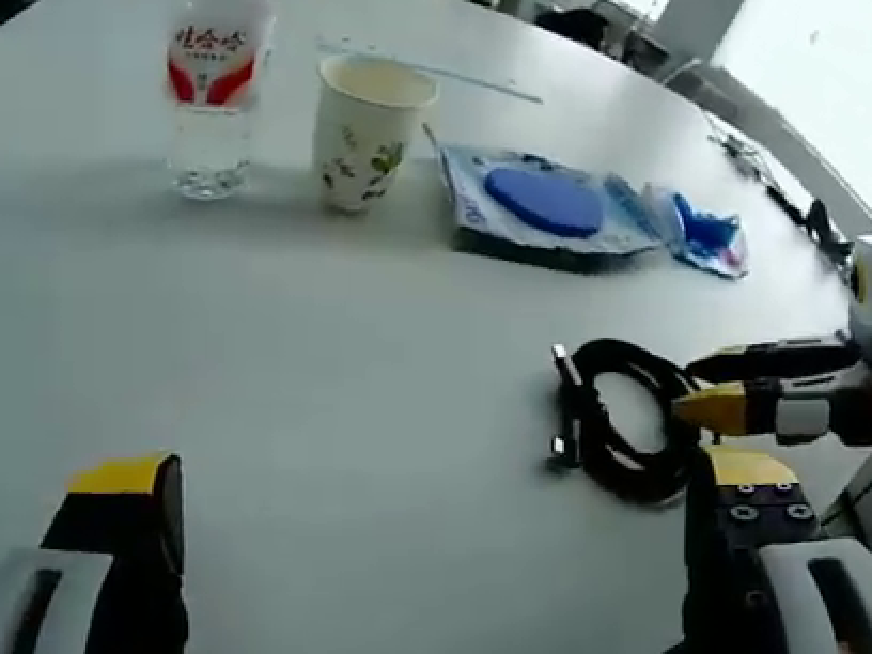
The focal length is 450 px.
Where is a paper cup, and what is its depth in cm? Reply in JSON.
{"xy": [368, 107], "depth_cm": 21.9}
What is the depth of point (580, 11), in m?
2.24
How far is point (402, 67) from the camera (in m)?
0.26
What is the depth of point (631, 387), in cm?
24.9
